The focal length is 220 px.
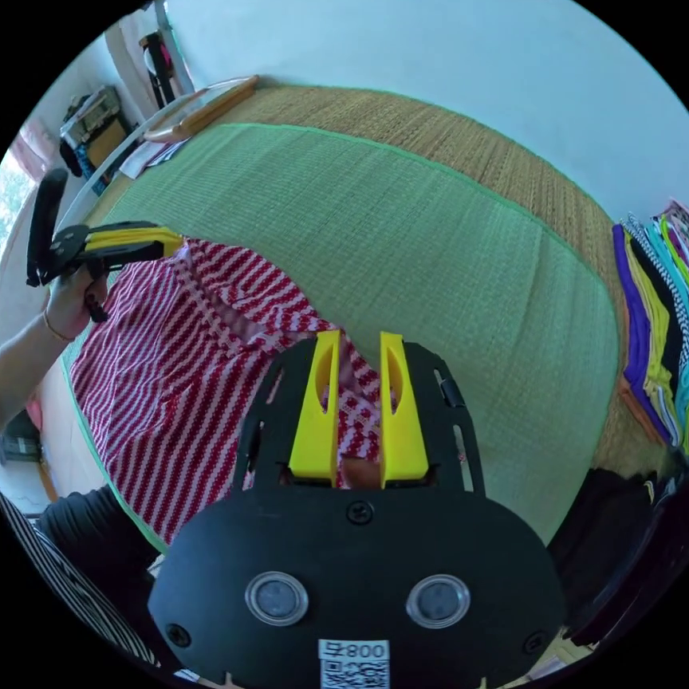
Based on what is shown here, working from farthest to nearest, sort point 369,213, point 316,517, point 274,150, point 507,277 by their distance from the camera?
point 274,150
point 369,213
point 507,277
point 316,517

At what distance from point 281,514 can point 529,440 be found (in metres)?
0.305

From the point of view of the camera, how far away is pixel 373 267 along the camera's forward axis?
0.274 meters

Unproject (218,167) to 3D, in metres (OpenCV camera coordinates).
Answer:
(-0.288, -0.389, 0.356)

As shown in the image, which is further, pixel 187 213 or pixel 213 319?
pixel 187 213

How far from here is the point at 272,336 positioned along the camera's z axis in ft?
0.781

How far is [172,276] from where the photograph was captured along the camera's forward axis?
0.278 metres

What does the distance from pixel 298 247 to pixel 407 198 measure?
18.4cm

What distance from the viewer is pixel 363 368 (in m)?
0.240

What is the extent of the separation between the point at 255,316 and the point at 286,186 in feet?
0.800

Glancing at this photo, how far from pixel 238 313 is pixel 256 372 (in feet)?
0.261

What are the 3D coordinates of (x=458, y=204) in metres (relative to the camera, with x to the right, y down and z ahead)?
(0.178, -0.222, 0.283)

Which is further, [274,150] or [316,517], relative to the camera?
[274,150]

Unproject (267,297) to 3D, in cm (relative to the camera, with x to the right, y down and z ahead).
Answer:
(-9.5, -5.8, 26.3)

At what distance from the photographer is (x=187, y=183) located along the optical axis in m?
0.360

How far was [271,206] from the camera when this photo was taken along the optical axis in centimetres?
31.0

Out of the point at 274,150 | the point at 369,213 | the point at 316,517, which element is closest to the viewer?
the point at 316,517

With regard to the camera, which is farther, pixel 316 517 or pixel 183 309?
pixel 183 309

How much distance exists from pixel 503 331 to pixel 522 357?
1.72 inches

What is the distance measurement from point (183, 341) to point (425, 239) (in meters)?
0.359

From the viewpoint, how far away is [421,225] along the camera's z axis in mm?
280

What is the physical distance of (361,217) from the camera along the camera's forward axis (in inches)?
11.46

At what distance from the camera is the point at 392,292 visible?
0.264 m
